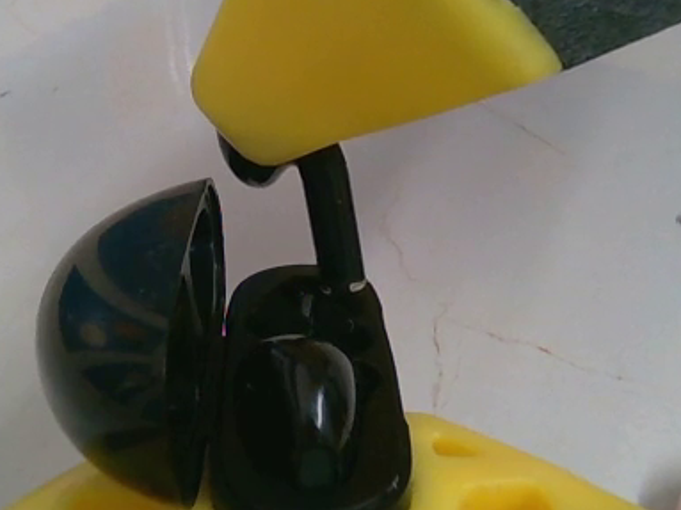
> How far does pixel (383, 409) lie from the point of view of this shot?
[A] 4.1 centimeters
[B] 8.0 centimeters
[B]
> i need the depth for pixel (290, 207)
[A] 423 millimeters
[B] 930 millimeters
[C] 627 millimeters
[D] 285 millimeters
[D]
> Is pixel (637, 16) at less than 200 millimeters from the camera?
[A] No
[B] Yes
[B]
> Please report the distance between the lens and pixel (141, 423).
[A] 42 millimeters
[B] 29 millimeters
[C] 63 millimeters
[C]
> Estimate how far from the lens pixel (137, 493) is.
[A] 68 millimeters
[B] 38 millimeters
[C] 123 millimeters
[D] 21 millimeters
[A]
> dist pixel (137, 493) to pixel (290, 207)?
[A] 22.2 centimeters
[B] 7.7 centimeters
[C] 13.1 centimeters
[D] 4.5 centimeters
[A]
